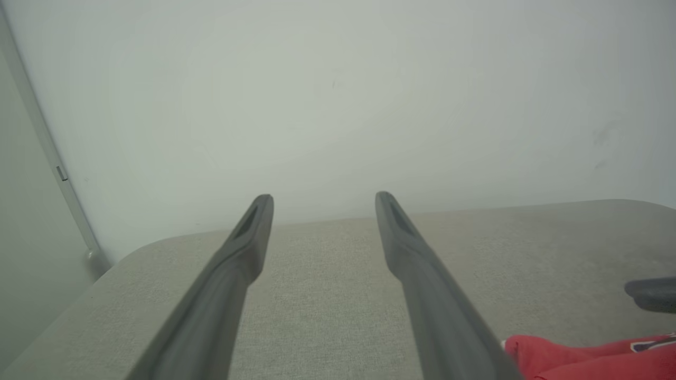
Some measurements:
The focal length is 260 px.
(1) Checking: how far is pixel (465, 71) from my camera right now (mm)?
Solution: About 589 millimetres.
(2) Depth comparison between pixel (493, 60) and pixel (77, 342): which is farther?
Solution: Pixel (493, 60).
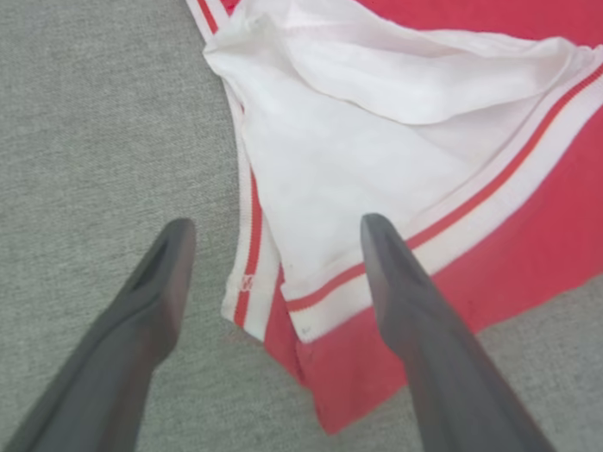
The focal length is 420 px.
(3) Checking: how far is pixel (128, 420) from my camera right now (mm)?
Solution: About 70 millimetres.
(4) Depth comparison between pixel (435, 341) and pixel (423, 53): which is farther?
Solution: Pixel (423, 53).
